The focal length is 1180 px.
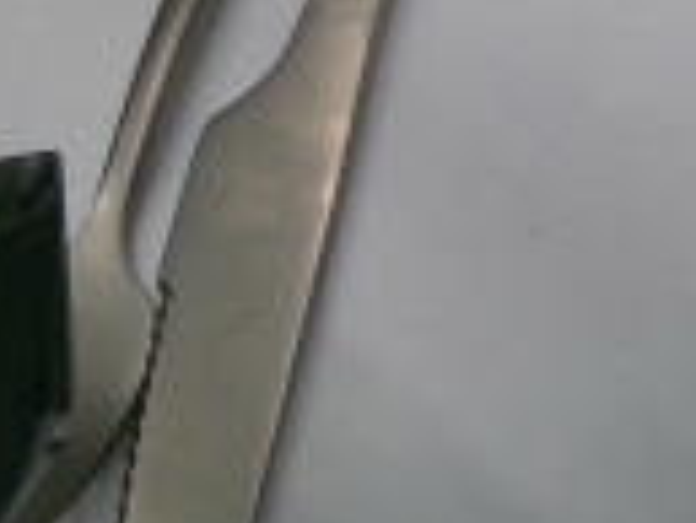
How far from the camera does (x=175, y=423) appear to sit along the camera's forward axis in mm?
139

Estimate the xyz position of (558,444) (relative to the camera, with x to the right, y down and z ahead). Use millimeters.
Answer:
(23, 20, 130)

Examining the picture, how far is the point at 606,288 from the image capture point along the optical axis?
13.9 cm

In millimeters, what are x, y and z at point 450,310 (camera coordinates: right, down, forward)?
(12, 6, 141)

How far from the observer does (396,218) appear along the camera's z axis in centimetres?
15.0

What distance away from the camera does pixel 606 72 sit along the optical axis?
6.22 inches

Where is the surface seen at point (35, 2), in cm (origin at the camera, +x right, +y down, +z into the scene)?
(-4.8, -4.1, 18.3)

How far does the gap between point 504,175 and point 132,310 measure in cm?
5.0

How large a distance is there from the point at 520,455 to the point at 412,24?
69 mm

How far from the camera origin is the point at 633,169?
0.148 m

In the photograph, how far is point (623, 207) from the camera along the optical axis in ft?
0.477

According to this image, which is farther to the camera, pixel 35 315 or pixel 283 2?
pixel 283 2

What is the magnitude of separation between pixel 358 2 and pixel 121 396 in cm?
6.7

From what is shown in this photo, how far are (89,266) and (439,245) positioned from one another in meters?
0.045

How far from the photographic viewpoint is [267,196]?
0.155 m

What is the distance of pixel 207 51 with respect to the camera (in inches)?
6.79

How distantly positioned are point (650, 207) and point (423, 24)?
45 millimetres

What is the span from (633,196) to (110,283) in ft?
0.219

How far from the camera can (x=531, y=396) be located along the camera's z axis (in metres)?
0.134
